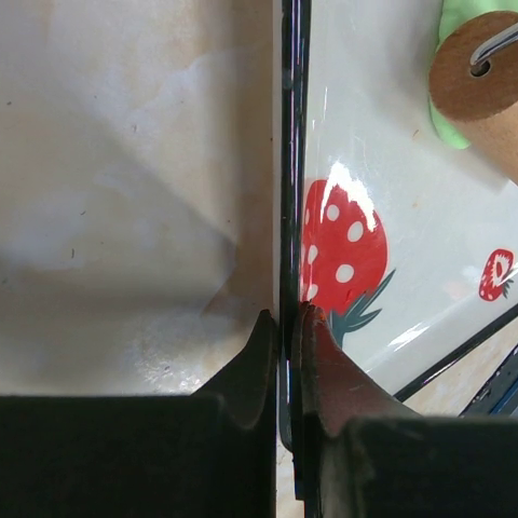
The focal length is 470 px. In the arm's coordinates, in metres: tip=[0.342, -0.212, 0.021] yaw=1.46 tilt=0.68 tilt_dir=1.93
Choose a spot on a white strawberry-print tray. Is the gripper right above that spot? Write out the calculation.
White strawberry-print tray: at (436, 250)
Going straight down, the gripper lands at: (278, 306)
Gap right in the picture ≈ 0.084 m
Gap up in the picture ≈ -0.010 m, after correcting for the viewing angle (in raw pixels, the point is above the landing spot)
Picture right, in the arm's axes = (cos(yaw), sin(yaw)) = (cos(1.46), sin(1.46)) = (0.111, 0.994)
Picture up, in the arm's axes = (-sin(yaw), cos(yaw)) = (-0.994, 0.111)
Move = gap right * picture right + gap up * picture up = 0.084 * (0.111, 0.994) + (-0.010) * (-0.994, 0.111) = (0.019, 0.082) m
Target = tip + move = (0.342, -0.212) + (0.019, 0.082) = (0.361, -0.130) m
Length of the move = sqrt(0.019^2 + 0.082^2) = 0.084 m
Lined up (within 0.02 m)? 0.084 >= 0.02, so no
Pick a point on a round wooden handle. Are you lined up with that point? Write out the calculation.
Round wooden handle: at (509, 110)
Going straight down, the gripper lands at: (278, 306)
Gap right in the picture ≈ 0.048 m
Gap up in the picture ≈ 0.065 m
Picture right, in the arm's axes = (cos(yaw), sin(yaw)) = (cos(1.46), sin(1.46)) = (0.111, 0.994)
Picture up, in the arm's axes = (-sin(yaw), cos(yaw)) = (-0.994, 0.111)
Move = gap right * picture right + gap up * picture up = 0.048 * (0.111, 0.994) + 0.065 * (-0.994, 0.111) = (-0.059, 0.055) m
Target = tip + move = (0.342, -0.212) + (-0.059, 0.055) = (0.283, -0.157) m
Length of the move = sqrt((-0.059)^2 + 0.055^2) = 0.081 m
Lined up (within 0.02 m)? 0.081 >= 0.02, so no
